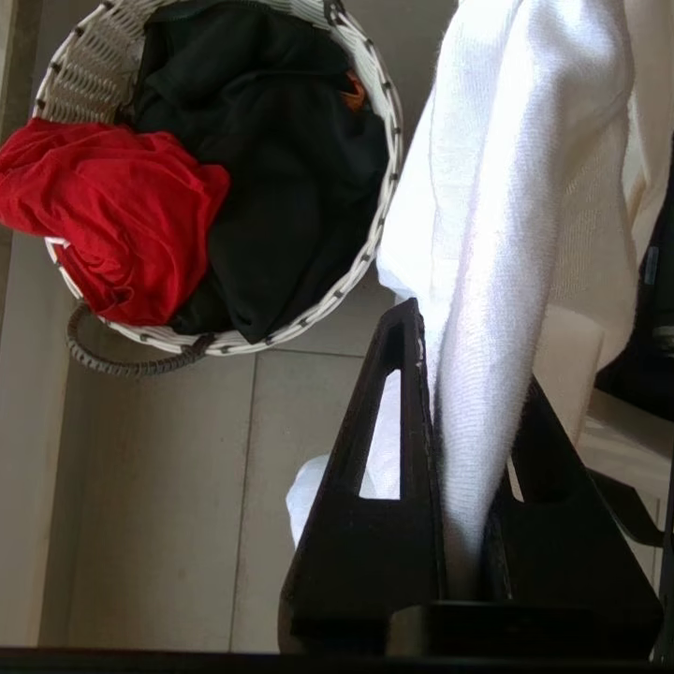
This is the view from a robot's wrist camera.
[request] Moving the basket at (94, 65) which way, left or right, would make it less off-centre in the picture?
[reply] right
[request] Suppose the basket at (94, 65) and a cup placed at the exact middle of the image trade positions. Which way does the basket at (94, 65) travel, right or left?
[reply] right
